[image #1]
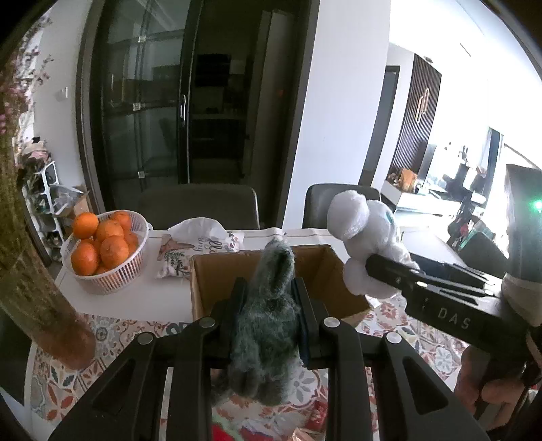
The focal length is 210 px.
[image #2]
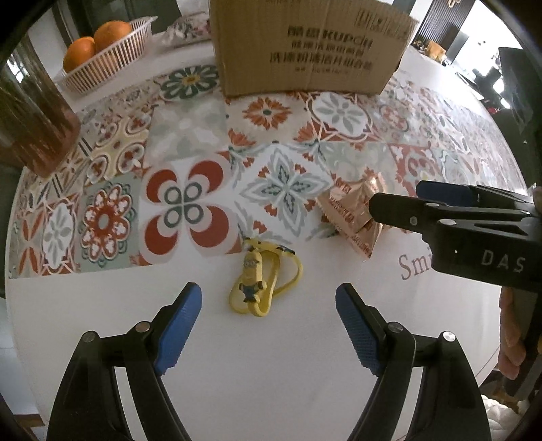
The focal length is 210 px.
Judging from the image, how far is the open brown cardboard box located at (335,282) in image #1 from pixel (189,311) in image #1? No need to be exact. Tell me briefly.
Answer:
roughly 11 inches
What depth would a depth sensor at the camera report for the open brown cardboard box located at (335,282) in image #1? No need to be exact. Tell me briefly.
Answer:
13 inches from the camera.
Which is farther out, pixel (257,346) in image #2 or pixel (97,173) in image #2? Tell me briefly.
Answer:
pixel (97,173) in image #2
